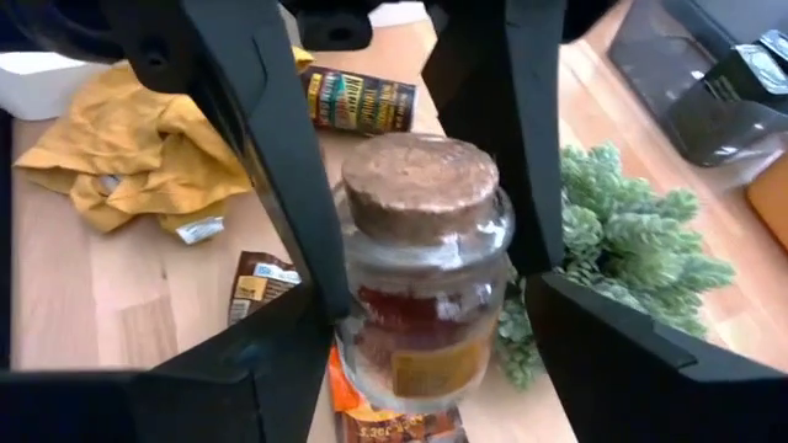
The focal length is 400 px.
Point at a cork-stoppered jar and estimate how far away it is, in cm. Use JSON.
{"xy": [422, 203], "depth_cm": 6.9}
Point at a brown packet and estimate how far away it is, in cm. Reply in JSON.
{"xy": [266, 276], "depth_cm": 26.7}
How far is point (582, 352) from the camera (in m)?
0.082
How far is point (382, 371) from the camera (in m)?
0.085
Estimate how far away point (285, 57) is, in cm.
6.9
